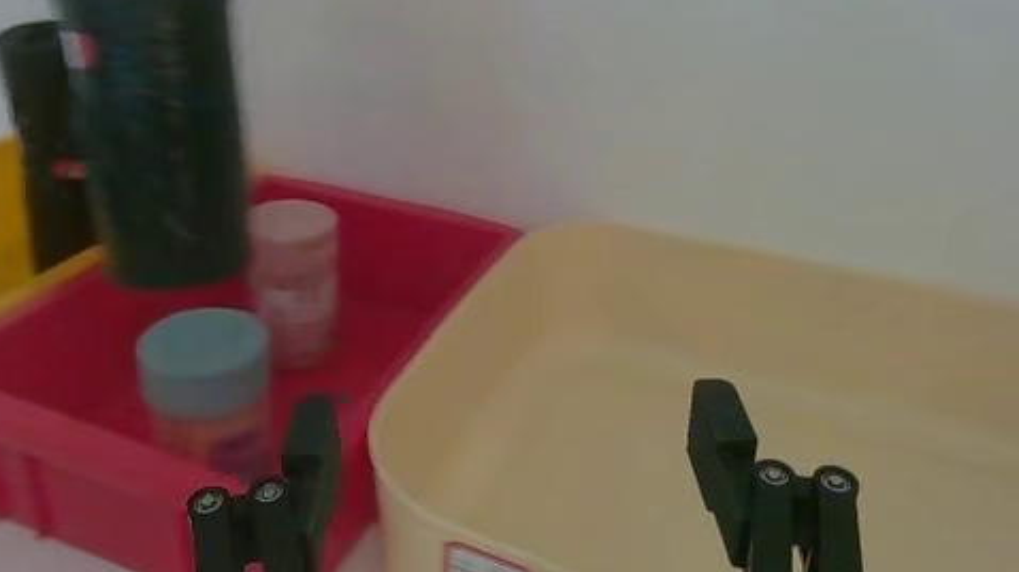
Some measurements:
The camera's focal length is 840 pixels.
In the real world, how wide is the pink-lidded jar at (x=295, y=233)? Report lengths in centimetres. Round it.
~4 centimeters.

I need the length of the pink-lidded jar at (x=295, y=233). Report lengths in centimetres. Round it.
~9 centimeters.

